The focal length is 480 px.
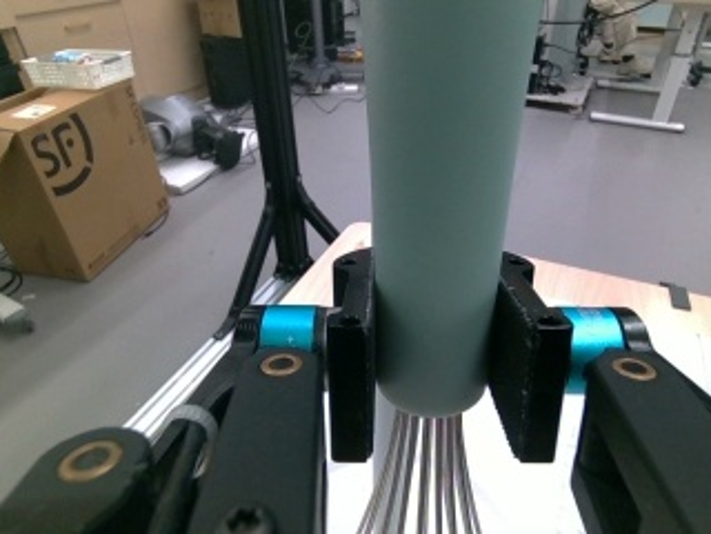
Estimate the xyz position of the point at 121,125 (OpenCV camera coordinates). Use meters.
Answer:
(-0.816, -0.493, 1.726)

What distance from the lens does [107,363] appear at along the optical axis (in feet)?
4.501

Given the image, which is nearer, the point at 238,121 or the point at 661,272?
the point at 661,272

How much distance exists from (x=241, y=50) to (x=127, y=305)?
1902mm

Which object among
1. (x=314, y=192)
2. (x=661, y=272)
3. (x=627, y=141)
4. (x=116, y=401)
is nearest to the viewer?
(x=116, y=401)

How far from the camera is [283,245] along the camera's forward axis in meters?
1.488

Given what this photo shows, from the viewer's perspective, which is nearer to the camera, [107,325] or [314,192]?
[107,325]

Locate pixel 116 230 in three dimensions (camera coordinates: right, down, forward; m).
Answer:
(-0.851, -0.131, 1.770)

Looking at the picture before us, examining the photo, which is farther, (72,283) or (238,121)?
(238,121)

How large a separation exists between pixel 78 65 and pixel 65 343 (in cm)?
89.5

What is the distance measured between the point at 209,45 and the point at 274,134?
1.899 metres

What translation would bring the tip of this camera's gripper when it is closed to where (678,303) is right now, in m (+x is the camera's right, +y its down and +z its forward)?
(0.387, 0.038, 0.463)

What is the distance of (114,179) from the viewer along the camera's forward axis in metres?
1.728

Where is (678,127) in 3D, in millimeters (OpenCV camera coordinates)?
(1807, -777, 2578)

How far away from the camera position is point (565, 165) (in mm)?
2267

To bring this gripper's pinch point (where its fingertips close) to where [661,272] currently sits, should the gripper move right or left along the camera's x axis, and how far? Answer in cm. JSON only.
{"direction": "right", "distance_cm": 103.1}

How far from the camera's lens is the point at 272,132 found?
129.7 cm

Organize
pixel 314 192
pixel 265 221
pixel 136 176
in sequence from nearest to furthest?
pixel 265 221 < pixel 136 176 < pixel 314 192

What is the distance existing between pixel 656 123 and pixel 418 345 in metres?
3.173

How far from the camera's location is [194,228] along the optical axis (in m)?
1.946

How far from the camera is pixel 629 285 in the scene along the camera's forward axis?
60.5 cm

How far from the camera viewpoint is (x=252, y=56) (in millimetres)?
1206

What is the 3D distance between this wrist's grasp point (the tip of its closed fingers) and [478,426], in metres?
0.358

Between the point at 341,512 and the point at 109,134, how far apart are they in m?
1.675

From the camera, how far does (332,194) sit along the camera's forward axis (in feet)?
6.851

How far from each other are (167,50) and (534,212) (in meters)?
2.274

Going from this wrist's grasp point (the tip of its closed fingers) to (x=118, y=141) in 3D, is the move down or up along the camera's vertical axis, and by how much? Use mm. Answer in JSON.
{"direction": "up", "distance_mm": 447}
